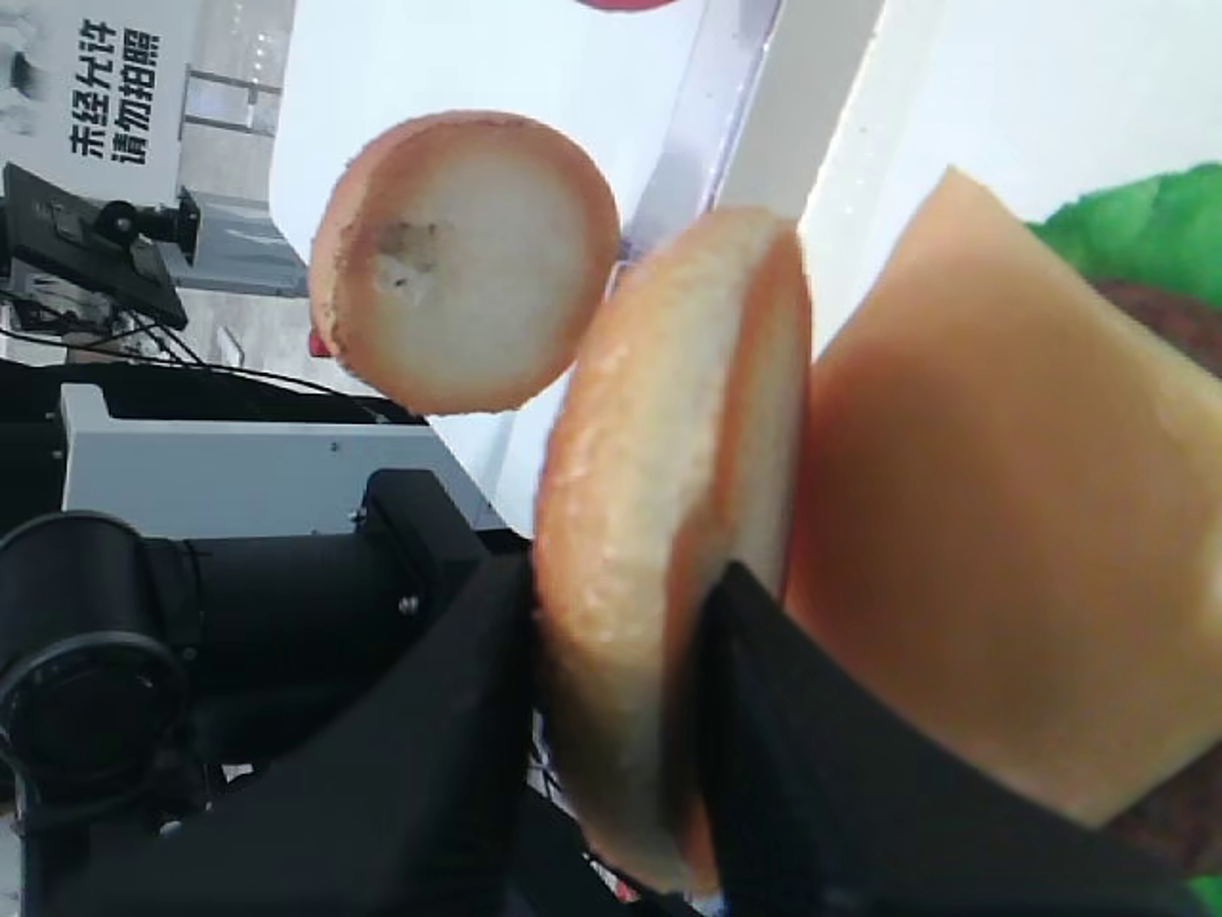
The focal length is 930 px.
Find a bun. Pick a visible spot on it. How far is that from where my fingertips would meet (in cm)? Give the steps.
Where the fingertips would meet: at (613, 620), depth: about 12.2 cm
Bun: at (468, 237), depth: about 26.8 cm
Ahead = object depth - fingertip depth = 26.8 - 12.2 = 14.6 cm
Right of the fingertips: about -4.2 cm
Down from the fingertips: about -8.0 cm
Straight-line distance = sqrt(ahead^2 + right^2 + down^2) = sqrt(14.6^2 + (-4.2)^2 + (-8.0)^2) = 17.2 cm
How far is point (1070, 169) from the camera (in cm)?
19.5
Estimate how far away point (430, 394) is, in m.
0.28
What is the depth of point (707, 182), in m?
0.25
